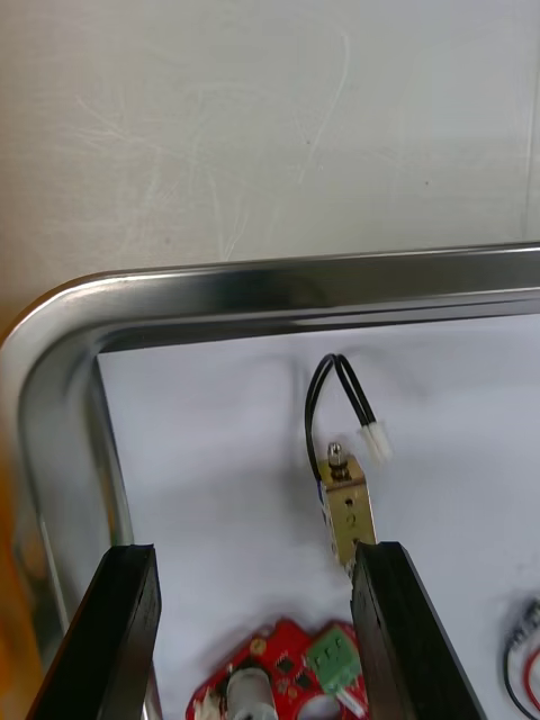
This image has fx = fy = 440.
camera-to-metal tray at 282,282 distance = 10.5 centimeters
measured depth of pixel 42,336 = 10.5 centimeters
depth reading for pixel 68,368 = 11.7 centimeters
